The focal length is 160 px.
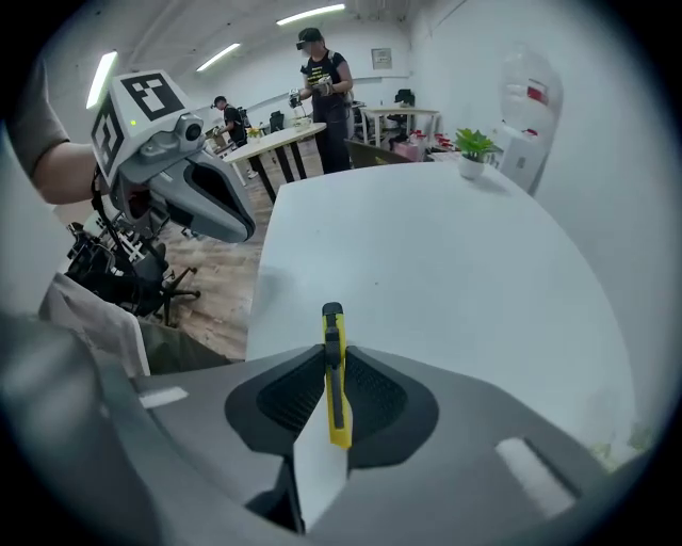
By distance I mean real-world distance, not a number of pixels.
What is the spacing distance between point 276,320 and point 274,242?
125 millimetres

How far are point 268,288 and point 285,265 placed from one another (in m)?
0.038

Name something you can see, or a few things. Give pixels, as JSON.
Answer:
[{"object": "utility knife", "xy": [336, 374]}]

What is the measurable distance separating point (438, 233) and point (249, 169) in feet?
13.571

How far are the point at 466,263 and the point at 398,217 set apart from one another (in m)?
0.117

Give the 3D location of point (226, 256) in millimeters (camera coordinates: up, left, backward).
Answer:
(143, 1196, -1510)

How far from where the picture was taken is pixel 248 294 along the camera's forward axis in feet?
3.914

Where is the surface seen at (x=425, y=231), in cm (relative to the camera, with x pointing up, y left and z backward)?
(5.3, -12.1, -20.7)

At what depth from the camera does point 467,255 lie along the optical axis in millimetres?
175

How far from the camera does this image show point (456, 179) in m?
0.282

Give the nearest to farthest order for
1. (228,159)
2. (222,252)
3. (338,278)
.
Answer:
(338,278)
(228,159)
(222,252)

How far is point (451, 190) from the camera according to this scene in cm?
25.9

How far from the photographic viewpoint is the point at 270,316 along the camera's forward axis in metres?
0.168

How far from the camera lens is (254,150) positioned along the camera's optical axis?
0.914m

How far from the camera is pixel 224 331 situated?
103.8cm

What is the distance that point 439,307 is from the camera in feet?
0.481

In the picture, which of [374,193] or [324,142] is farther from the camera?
[324,142]

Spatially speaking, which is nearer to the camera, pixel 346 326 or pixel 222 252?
pixel 346 326
